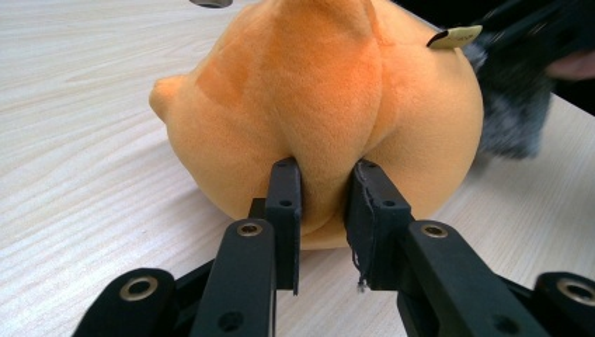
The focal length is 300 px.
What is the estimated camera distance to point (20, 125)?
0.183 metres

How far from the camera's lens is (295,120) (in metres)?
0.102

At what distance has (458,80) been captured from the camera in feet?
0.385

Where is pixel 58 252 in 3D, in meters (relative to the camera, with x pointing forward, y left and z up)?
(0.142, 0.112, -0.040)

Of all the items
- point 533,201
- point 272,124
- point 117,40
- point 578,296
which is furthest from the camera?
point 117,40

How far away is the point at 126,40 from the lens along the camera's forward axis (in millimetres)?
259

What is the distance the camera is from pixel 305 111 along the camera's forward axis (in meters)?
0.108

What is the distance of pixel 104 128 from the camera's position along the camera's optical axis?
0.194 meters

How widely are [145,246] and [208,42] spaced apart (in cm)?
20.1

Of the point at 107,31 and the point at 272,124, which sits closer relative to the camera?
the point at 272,124

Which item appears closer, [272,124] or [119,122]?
[272,124]

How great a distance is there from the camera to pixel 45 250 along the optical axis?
141mm

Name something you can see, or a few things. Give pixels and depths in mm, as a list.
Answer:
- orange plush toy (323,106): 106 mm
- small tag (453,37): 120 mm

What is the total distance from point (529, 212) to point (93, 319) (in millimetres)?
266

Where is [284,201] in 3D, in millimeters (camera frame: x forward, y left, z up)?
(78, 3, -9)

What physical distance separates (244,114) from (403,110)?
0.195ft

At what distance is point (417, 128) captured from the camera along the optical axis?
0.101 metres

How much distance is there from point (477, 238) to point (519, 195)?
0.219 ft
